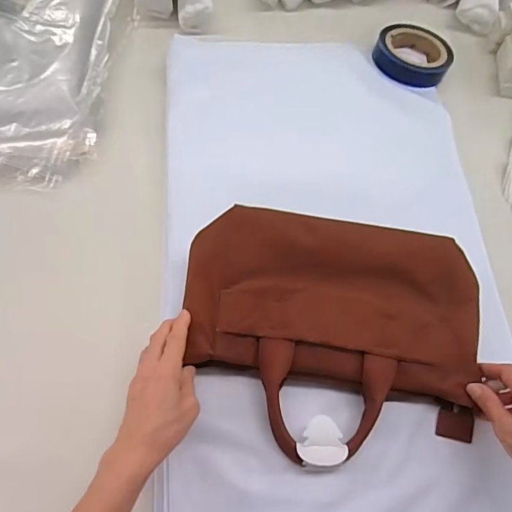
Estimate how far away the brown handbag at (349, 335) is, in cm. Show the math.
Endpoints: (186, 337), (479, 337)
Physical span ~ 29.6 cm
Span in the image = 479 - 186 = 293 px
Focal length ~ 430 px
Depth = focal length * physical span / span in the image = 430 * 29.6 / 293 = 43.4 cm
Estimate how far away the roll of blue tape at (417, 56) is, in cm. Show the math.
Endpoints: (371, 56), (454, 56)
Physical span ~ 12.2 cm
Span in the image = 454 - 371 = 83 px
Depth = focal length * physical span / span in the image = 430 * 12.2 / 83 = 63.2 cm
